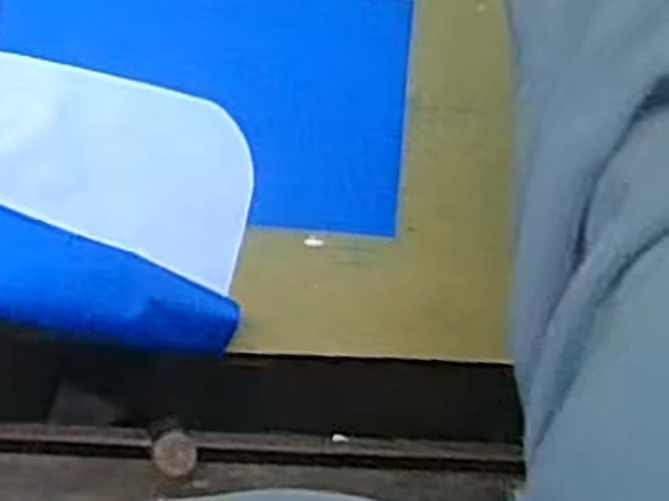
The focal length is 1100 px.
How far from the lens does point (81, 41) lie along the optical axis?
0.66m

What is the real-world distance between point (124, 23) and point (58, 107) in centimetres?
6.9

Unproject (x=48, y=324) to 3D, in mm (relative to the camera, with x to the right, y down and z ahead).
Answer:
(-164, 42, 613)

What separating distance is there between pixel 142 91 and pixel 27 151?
81 millimetres

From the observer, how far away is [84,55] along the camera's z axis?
26.10 inches

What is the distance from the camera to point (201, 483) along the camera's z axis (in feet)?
2.26

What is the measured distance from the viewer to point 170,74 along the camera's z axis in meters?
0.68

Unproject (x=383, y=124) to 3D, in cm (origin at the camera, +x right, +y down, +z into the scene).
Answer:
(2.7, -7.9, 70.3)

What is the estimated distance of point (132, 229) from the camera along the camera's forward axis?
0.66 meters

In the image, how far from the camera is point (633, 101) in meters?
0.39

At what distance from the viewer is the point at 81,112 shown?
64.8 centimetres

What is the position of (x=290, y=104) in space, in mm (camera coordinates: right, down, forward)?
(-30, -91, 694)

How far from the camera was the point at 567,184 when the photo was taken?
1.305 ft

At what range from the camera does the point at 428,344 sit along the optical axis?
675 millimetres
